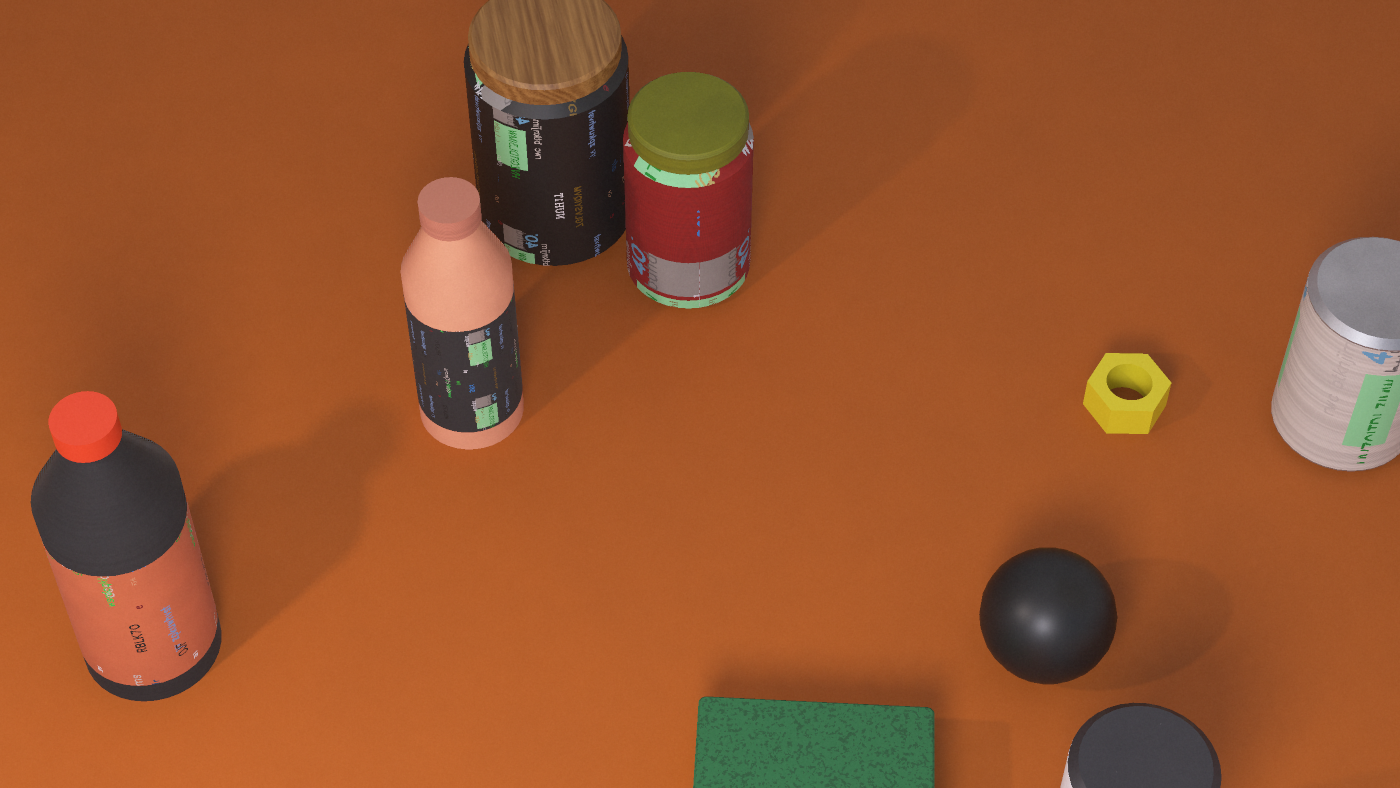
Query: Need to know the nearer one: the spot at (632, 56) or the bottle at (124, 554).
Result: The bottle at (124, 554).
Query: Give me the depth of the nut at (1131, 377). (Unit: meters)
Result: 1.38 m.
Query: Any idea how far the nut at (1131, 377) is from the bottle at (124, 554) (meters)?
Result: 0.54 m.
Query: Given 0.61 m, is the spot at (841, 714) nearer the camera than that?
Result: No.
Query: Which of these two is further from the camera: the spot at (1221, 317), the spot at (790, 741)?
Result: The spot at (1221, 317).
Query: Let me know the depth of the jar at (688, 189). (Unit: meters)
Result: 1.33 m.
